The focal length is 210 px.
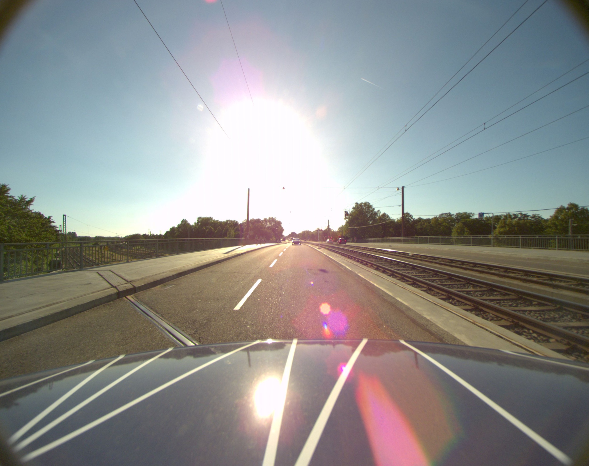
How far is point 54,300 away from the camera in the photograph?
16.6 feet

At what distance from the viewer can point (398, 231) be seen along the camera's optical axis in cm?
7765

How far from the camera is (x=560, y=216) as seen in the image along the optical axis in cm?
5078

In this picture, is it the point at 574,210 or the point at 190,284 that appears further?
the point at 574,210

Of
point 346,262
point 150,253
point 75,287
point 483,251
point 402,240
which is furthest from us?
point 402,240

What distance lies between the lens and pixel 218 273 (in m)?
9.55

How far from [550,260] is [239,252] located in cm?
2181

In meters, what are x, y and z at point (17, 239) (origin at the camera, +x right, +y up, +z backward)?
(-28.47, -0.47, -21.17)

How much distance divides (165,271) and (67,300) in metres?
3.83

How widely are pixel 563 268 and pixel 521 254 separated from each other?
597cm

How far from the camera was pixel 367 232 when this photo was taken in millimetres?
67933

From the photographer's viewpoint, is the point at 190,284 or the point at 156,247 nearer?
the point at 190,284

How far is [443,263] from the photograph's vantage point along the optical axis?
35.0ft

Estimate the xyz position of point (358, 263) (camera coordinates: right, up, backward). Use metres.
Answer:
(3.36, -1.49, -10.99)

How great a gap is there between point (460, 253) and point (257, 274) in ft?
59.0

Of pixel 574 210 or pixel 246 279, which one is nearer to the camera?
pixel 246 279

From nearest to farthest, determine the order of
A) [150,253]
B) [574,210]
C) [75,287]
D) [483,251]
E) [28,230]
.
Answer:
[75,287] → [150,253] → [483,251] → [28,230] → [574,210]

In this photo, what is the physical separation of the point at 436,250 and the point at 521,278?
617 inches

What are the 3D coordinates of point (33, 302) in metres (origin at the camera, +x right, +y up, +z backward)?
(-6.19, -1.59, -4.89)

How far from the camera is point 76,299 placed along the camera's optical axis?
513cm

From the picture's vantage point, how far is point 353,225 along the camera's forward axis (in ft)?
240

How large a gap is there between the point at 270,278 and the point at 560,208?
258 ft

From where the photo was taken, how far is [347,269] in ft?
28.0
